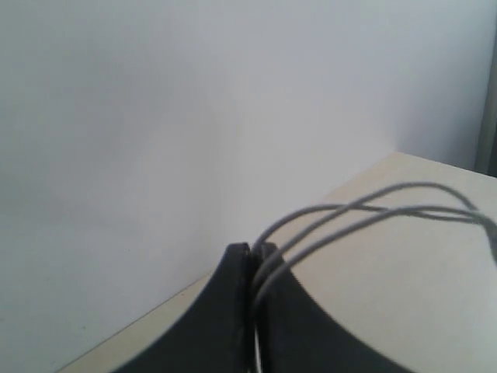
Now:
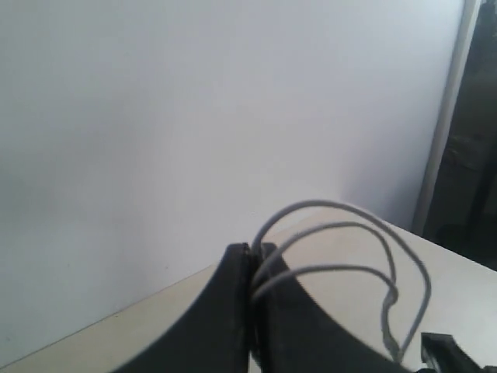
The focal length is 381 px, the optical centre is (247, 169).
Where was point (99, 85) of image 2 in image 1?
[126, 61]
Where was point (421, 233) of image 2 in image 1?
[485, 170]
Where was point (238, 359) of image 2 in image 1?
on the gripper
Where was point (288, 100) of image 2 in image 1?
[325, 48]
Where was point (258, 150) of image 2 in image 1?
[300, 108]
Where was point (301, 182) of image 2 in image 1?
[350, 136]
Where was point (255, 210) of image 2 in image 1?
[306, 172]
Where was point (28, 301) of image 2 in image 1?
[96, 289]
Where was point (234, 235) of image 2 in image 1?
[287, 201]
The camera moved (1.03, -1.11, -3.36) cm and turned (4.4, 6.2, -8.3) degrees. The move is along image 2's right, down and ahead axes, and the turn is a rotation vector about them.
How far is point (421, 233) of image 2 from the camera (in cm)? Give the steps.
Match in image 1: (485, 170)
Lens distortion: small
With the camera's turn undone = (485, 170) rotated by (-4.4, -6.2, 8.3) degrees = (428, 228)
Disparity in x = 428 - 421 = 7 px, too small to triangulate
Depth by eye: about 154.3 cm
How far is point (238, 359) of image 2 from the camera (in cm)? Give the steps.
Match in image 1: it moves with the camera, so can't triangulate
Depth by eye: about 6.2 cm
